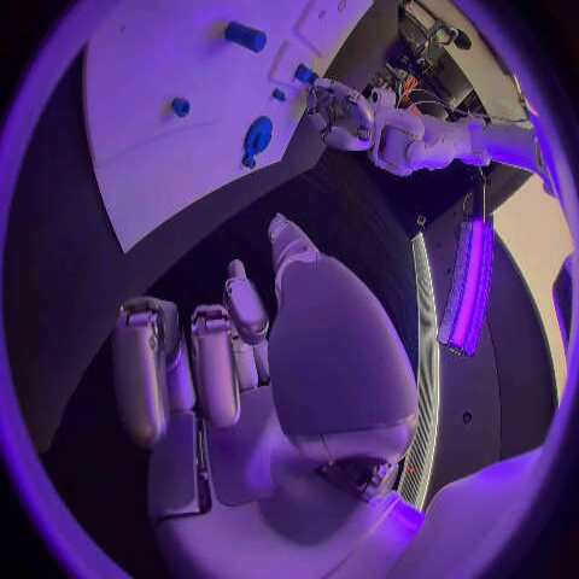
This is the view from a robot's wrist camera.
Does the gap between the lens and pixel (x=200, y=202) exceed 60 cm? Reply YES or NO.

NO.

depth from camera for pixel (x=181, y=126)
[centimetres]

About 11.6 cm.

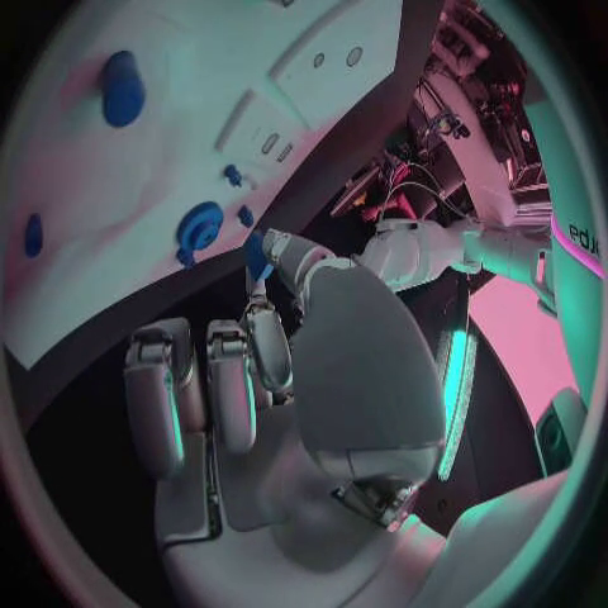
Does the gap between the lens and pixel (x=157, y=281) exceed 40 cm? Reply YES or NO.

NO.

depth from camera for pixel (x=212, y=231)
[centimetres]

About 18.7 cm.

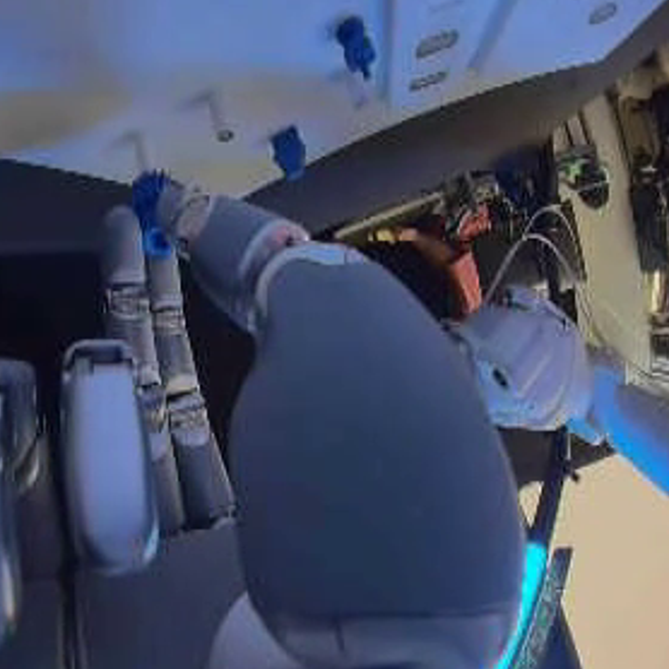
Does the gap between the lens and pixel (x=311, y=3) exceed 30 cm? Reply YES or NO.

NO.

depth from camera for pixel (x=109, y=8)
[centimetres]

About 6.1 cm.

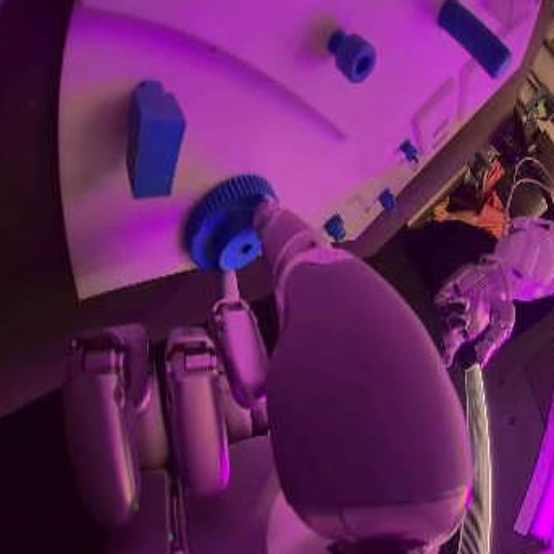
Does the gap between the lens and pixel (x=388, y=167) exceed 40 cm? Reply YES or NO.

NO.

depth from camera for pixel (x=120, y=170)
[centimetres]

About 6.9 cm.

